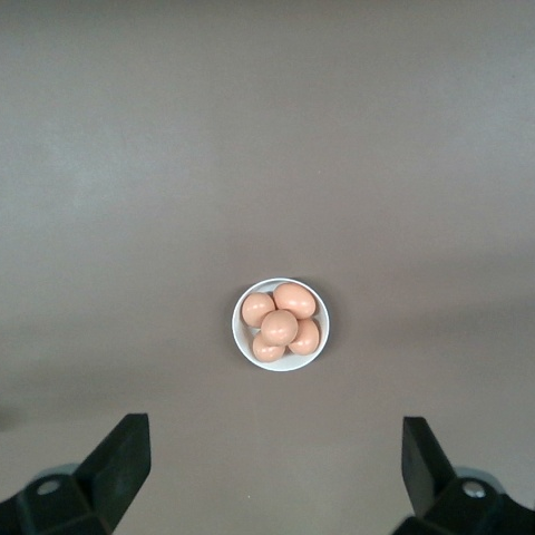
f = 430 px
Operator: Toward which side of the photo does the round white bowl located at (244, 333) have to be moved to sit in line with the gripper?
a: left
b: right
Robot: b
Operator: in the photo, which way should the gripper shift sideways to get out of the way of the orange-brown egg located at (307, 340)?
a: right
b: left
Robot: b
